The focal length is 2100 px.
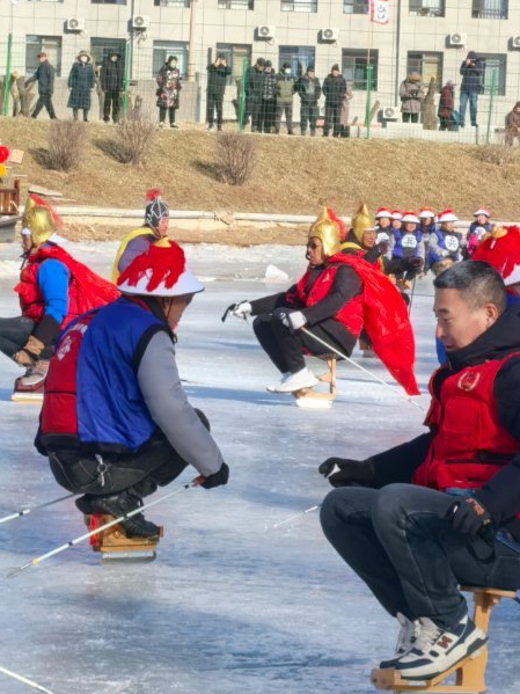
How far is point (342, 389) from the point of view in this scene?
50.3 ft

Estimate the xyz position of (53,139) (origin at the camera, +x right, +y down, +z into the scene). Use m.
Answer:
(-4.40, -4.43, 44.91)

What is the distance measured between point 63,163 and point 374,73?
20448 millimetres

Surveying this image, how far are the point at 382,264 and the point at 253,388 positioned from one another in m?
12.1

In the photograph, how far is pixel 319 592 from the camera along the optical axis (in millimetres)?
7680

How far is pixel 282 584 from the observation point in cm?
783

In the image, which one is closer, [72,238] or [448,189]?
[72,238]

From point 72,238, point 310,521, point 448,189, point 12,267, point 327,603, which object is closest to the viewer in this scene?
point 327,603

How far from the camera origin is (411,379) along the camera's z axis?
1419 cm

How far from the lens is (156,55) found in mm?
65167

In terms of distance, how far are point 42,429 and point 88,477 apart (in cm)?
63

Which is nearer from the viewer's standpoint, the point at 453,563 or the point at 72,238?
the point at 453,563

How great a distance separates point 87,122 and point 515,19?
22.7 meters

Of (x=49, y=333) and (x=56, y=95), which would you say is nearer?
(x=49, y=333)

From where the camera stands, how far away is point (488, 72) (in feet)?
214

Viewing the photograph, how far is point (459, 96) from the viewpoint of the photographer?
63218 millimetres

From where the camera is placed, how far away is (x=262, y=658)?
260 inches

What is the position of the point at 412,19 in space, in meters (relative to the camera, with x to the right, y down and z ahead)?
(4.82, -10.34, 66.02)

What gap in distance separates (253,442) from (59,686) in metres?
5.87

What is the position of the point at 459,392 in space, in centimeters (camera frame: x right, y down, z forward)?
(57, 13, 597)

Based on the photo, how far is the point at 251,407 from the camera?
45.1 feet

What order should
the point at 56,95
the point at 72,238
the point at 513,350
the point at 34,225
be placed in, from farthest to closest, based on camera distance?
the point at 56,95, the point at 72,238, the point at 34,225, the point at 513,350

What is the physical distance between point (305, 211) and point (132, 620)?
37.2 m
